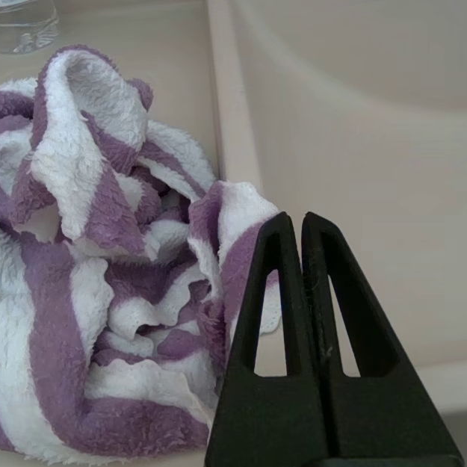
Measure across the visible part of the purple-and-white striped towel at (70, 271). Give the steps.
True span: about 14.5 cm
Opposite edges: (16, 451), (130, 78)
Span in pixels = sqrt((130 - 16)^2 + (451 - 78)^2) = 390 px
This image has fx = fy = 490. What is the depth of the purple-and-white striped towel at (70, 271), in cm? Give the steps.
Distance = focal length * true span / span in pixels = 490 * 14.5 / 390 = 18.2 cm
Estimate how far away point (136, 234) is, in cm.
17.8
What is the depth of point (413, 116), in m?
0.41
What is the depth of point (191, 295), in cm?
20.2
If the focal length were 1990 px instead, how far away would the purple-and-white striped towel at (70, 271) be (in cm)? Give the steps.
Distance = focal length * true span / span in pixels = 1990 * 14.5 / 390 = 74.0 cm
